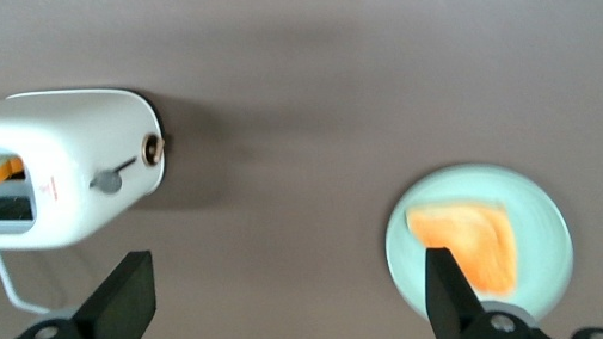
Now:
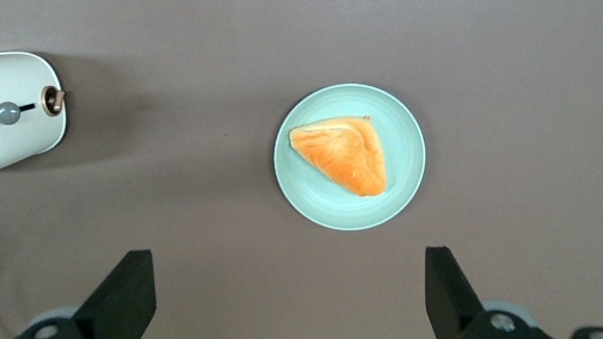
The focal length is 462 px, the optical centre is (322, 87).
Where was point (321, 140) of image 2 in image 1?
[445, 228]
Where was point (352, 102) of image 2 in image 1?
[485, 183]
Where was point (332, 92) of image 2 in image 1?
[463, 171]
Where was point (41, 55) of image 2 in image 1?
[142, 94]
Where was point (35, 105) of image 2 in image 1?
[135, 159]
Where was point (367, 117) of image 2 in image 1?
[500, 203]
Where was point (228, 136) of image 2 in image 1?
[335, 202]
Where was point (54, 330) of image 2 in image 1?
on the gripper
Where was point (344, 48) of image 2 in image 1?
[482, 119]
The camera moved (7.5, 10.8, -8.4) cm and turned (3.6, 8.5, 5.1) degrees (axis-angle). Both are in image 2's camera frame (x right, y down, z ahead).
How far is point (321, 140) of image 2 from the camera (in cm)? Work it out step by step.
In image 1: (445, 228)
Lens distortion: small
Without the rotation = (445, 228) rotated by (-3.6, -8.5, -5.1) degrees = (389, 247)
Disparity in y = 247 - 140 = 107 px
Pixels from centre = 247 - 87 = 160 px
Depth = (focal length · move down - pixels from centre · move ahead) / disparity = (462 · 10.8 - 160 · (-8.4)) / 107 = (4989.6 - (-1344)) / 107 = 6333.6 / 107 = 59.2 cm
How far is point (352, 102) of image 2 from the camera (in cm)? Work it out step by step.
In image 1: (485, 183)
Lens distortion: small
Without the rotation = (485, 183) rotated by (-3.6, -8.5, -5.1) degrees = (422, 198)
Disparity in y = 198 - 102 = 96 px
Pixels from centre = 198 - 87 = 111 px
Depth = (focal length · move down - pixels from centre · move ahead) / disparity = (462 · 10.8 - 111 · (-8.4)) / 96 = (4989.6 - (-932.4)) / 96 = 5922 / 96 = 61.7 cm
